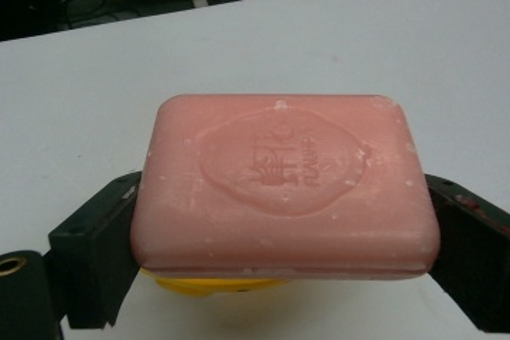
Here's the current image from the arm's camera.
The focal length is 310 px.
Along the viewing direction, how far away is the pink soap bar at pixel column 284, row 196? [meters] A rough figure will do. ~0.07 meters
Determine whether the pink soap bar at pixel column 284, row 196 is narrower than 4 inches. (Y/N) Y
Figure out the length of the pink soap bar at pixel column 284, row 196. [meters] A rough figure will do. ~0.07 meters
